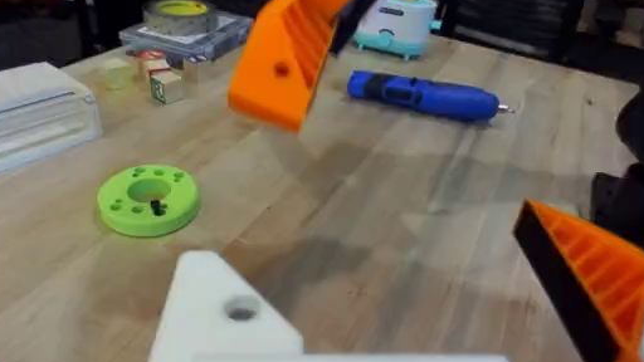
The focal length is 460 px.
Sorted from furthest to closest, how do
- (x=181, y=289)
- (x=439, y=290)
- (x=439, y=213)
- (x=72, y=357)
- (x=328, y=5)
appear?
(x=439, y=213) > (x=439, y=290) > (x=72, y=357) > (x=328, y=5) > (x=181, y=289)

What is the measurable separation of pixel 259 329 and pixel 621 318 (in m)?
0.115

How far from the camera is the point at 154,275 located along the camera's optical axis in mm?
356

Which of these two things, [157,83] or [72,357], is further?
[157,83]

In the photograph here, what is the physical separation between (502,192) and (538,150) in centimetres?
13.1

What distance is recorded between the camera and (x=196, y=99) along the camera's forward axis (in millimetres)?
605

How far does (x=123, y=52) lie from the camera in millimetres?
702

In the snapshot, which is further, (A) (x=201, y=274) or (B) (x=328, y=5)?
(B) (x=328, y=5)

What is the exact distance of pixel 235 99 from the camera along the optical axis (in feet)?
0.718

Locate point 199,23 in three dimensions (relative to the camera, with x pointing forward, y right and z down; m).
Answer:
(0.699, -0.187, -0.240)

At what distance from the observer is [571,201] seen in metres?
0.510

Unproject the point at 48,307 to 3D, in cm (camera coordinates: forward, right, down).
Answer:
(32.1, -19.8, 9.1)

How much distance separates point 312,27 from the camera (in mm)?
229

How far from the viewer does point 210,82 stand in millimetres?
655

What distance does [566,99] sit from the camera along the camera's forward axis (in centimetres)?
74.0

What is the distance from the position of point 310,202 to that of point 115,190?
182mm

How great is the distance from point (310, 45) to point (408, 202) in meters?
0.280

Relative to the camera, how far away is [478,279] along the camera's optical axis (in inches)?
15.56

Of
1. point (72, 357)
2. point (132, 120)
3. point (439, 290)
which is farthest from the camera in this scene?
point (132, 120)

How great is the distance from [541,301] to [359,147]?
0.846 feet

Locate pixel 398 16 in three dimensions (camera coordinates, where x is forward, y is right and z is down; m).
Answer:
(0.771, 0.125, -0.270)

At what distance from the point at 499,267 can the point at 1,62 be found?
2950 mm

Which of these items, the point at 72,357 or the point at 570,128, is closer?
the point at 72,357
